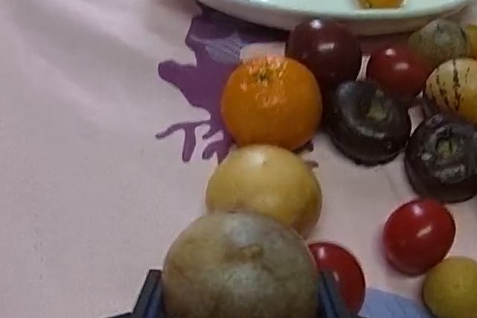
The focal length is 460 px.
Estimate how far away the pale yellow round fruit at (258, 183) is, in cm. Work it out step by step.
Physical size ≈ 4.4 cm
Edges: (213, 173), (322, 197)
Size in the image = √((322 − 213)² + (197 − 173)²) = 112 px
Distance = focal length × physical size / size in the image = 460 × 4.4 / 112 = 18.1 cm
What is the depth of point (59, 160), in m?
0.217
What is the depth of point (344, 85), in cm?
21.4
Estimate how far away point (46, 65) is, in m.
0.263
